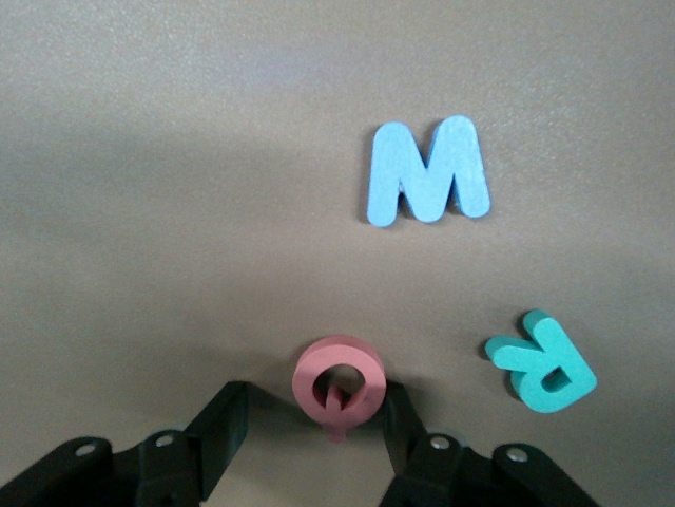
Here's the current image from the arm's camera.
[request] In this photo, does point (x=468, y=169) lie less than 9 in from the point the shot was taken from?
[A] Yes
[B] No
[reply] A
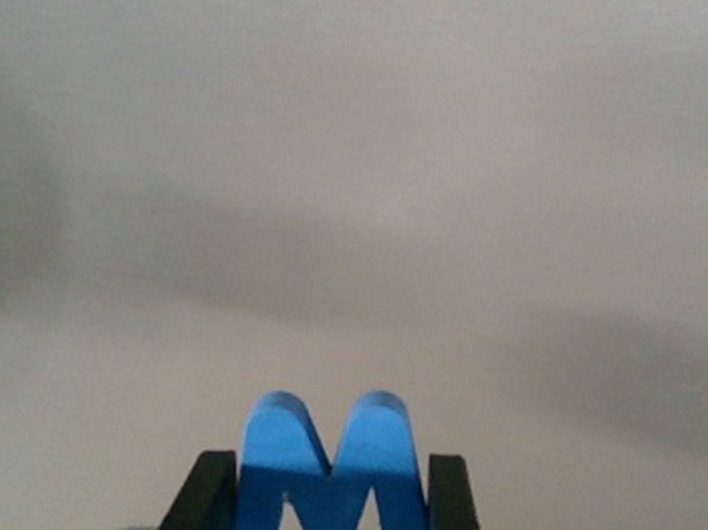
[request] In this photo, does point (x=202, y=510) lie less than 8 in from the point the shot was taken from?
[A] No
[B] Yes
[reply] B
